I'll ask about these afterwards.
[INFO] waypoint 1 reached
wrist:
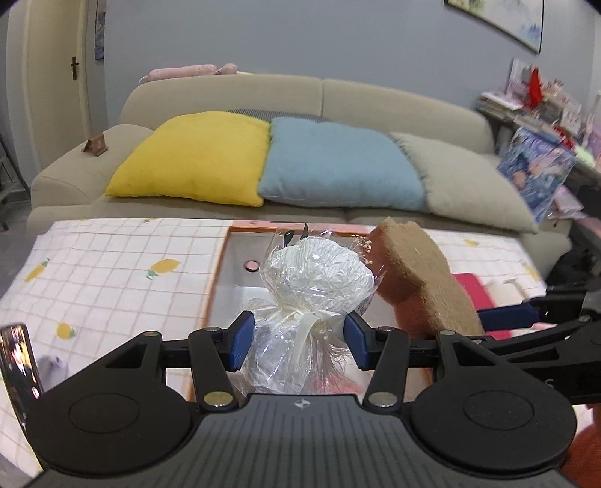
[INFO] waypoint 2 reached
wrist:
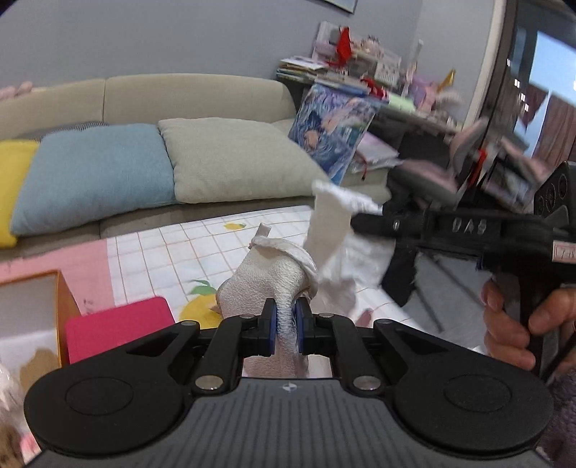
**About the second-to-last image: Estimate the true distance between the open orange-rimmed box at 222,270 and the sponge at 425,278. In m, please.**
0.22 metres

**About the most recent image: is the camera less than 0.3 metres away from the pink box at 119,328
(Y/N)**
Y

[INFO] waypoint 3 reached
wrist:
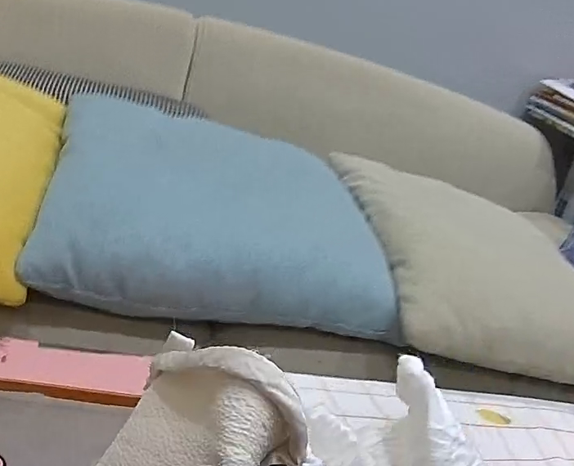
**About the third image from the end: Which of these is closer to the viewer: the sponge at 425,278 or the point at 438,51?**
the sponge at 425,278

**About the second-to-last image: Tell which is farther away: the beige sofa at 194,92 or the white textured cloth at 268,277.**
the beige sofa

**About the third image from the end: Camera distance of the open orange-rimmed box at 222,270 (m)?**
0.30 metres

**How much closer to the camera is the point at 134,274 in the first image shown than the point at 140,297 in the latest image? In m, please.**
0.15 metres

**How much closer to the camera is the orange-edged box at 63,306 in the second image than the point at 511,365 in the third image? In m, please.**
0.48 metres

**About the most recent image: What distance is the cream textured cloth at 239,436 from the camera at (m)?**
0.14 metres

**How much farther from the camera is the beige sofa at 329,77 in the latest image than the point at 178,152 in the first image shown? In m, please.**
0.69 metres

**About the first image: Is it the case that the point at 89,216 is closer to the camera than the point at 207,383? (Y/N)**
N

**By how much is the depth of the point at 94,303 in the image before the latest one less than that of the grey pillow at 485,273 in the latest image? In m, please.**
0.41 metres

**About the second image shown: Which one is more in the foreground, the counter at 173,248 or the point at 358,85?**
the counter at 173,248

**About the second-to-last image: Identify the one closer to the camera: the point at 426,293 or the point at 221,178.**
the point at 221,178

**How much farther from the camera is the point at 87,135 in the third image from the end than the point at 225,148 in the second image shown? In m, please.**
1.28 metres

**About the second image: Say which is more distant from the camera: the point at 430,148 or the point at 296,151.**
the point at 430,148

